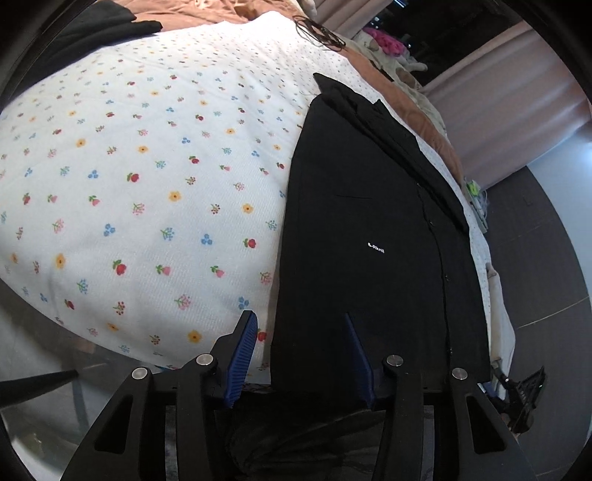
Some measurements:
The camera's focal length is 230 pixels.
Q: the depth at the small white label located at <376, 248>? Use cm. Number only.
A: 18.2
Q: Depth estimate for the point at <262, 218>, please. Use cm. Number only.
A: 13.4
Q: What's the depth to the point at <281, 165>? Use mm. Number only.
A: 166
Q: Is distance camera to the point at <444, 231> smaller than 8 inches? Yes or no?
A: no
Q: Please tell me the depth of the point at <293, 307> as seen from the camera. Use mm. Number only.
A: 125
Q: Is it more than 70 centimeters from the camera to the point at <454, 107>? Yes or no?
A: yes
